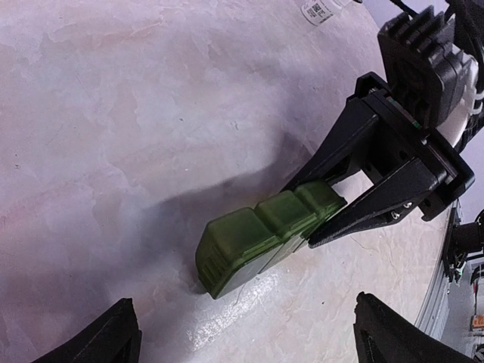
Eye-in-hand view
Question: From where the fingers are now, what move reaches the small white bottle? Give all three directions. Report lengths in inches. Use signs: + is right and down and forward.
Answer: 3.4, -6.0, 10.2

